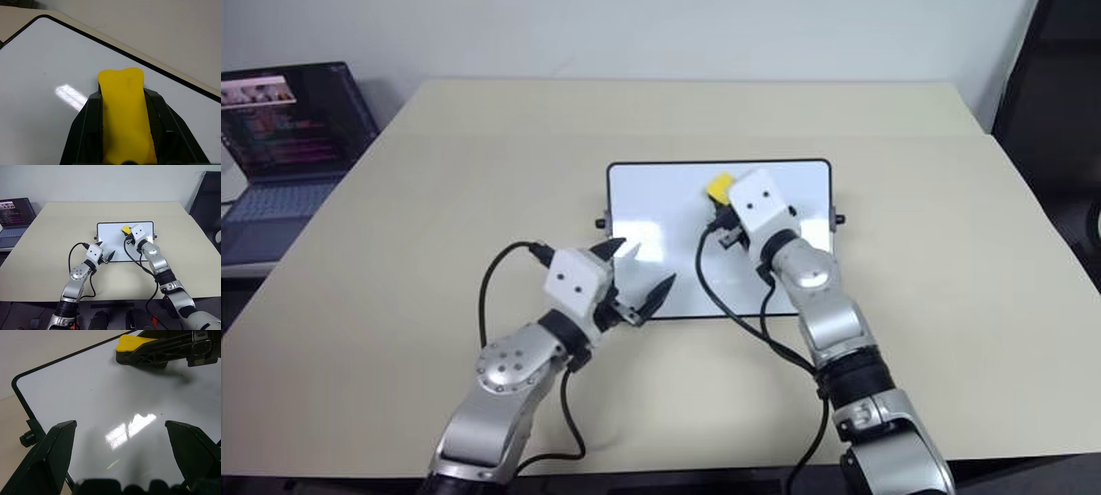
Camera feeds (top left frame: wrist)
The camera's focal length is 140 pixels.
spatial distance the eraser @ 124,110 to the spot at pixel 138,141 - 2.0 centimeters
estimated depth of the eraser @ 124,110 - 8.9 centimeters
larger camera distance the spot at pixel 102,79 or the spot at pixel 102,148 - the spot at pixel 102,79
depth at the spot at pixel 212,94 - 11.0 centimeters
the spot at pixel 102,79–the spot at pixel 58,101 distance - 3.9 centimeters
